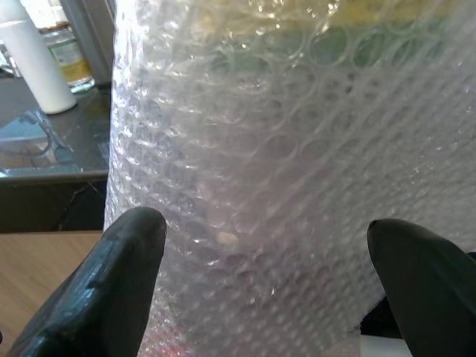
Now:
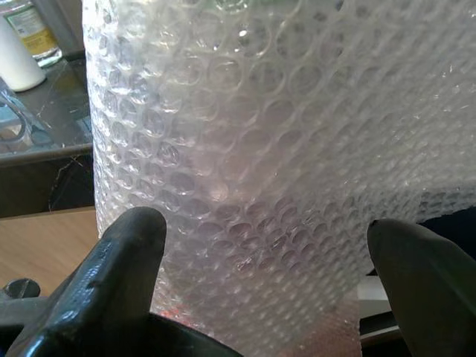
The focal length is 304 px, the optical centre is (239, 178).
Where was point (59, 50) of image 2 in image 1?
[92, 79]
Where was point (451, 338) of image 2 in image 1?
on the gripper
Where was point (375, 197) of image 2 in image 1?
hidden
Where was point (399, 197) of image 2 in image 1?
hidden
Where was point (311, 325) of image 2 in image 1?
out of view
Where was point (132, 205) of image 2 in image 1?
hidden
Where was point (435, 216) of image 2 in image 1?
hidden
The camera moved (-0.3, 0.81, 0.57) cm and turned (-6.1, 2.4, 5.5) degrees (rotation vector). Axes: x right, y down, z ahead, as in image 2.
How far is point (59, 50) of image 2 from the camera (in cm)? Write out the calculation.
In image 1: (92, 79)
Lens distortion: small
Without the rotation = (92, 79) rotated by (6.1, -2.4, -5.5) degrees = (59, 55)
Parallax in y = 55 - 50 = 5 px, too small to triangulate
Estimated depth ≈ 52.9 cm
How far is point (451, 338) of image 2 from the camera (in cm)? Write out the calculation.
In image 1: it moves with the camera, so can't triangulate
Estimated depth ≈ 6.5 cm
